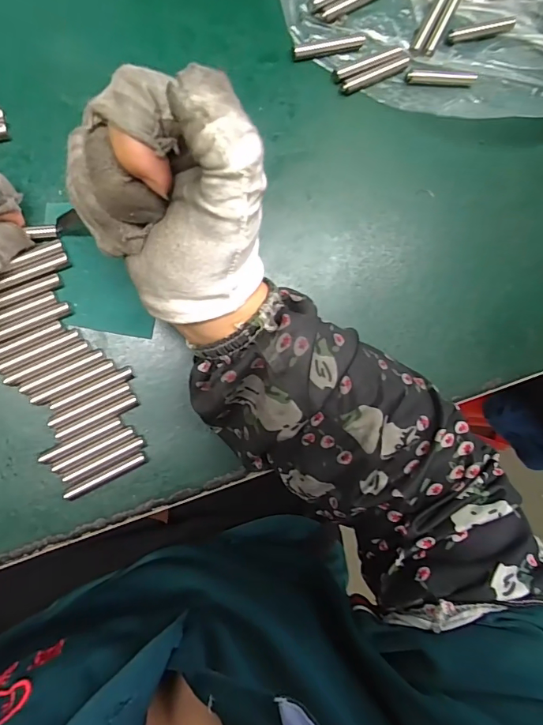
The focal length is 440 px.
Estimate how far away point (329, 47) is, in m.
0.28
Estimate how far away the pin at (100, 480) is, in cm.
25.6
